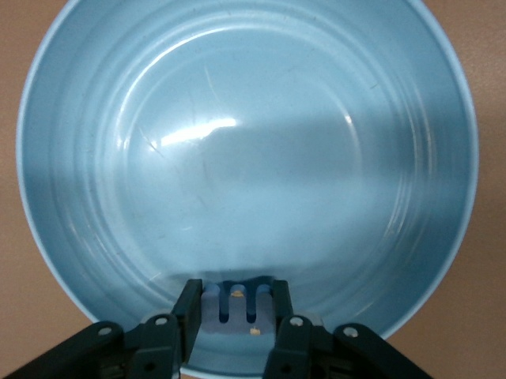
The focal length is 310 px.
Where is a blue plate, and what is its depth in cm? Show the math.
Position in the image: (254, 103)
Edge pixels: (17, 169), (477, 169)
Apparent size = 477 - 17 = 460 px
True size ≈ 19.7 cm
Distance = focal length · true size / apparent size = 310 · 19.7 / 460 = 13.3 cm
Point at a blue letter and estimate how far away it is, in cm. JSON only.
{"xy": [236, 302], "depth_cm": 14.9}
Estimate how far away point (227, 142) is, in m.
0.151
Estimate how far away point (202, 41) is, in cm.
14.3
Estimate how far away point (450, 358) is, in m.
0.169
